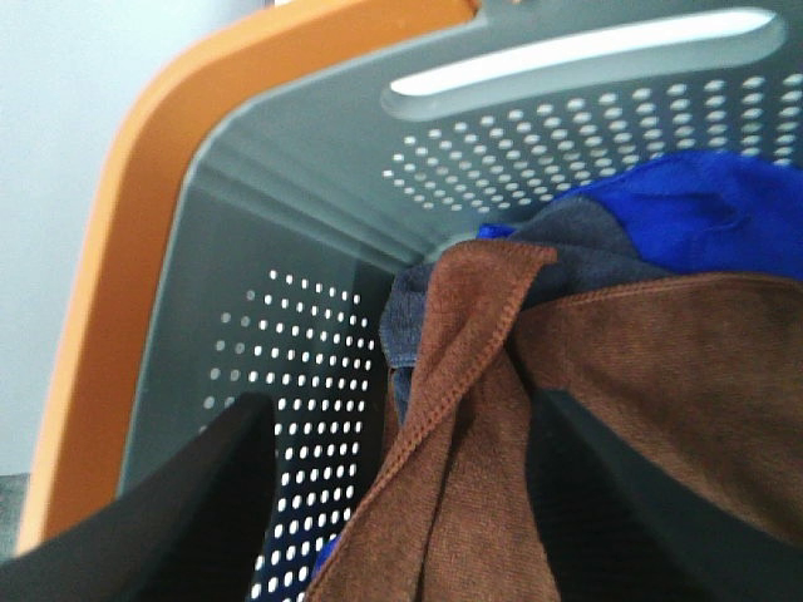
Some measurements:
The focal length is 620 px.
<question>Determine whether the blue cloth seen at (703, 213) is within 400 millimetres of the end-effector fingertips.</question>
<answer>yes</answer>
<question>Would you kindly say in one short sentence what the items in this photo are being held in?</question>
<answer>They are inside a grey plastic basket with small holes in its sides and an orange rim.</answer>
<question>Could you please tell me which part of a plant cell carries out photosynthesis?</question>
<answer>The chloroplast</answer>
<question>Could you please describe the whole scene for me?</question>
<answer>The photo looks down into a grey plastic basket with an orange rim and rows of small holes in its sides. Inside are brown, bright blue and dark greyish-blue fabrics in a loose pile. Two blurry dark gripper fingers reach in from the bottom of the view.</answer>
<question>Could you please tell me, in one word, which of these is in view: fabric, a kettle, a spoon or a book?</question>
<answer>Fabric</answer>
